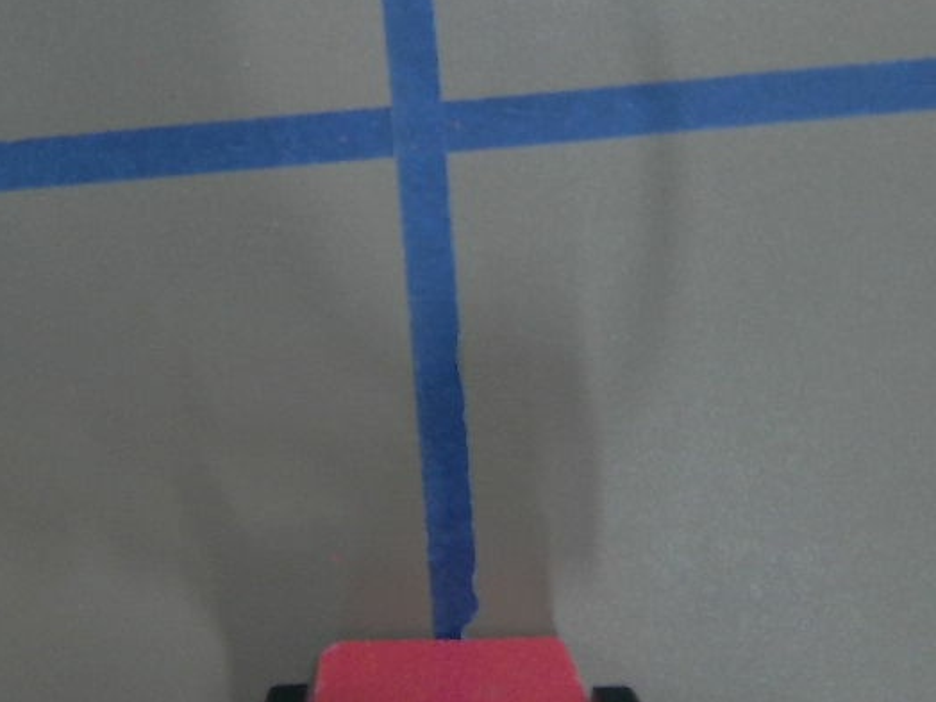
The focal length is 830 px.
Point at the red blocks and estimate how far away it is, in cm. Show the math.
Position in the image: (449, 670)
Edge pixels: (318, 669), (576, 669)
Size in pixels = 576 - 318 = 258 px
Physical size: about 4.7 cm
Distance = focal length * physical size / size in pixels = 830 * 4.7 / 258 = 15.1 cm
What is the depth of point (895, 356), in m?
0.165
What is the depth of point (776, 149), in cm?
16.2
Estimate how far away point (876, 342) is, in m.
0.165
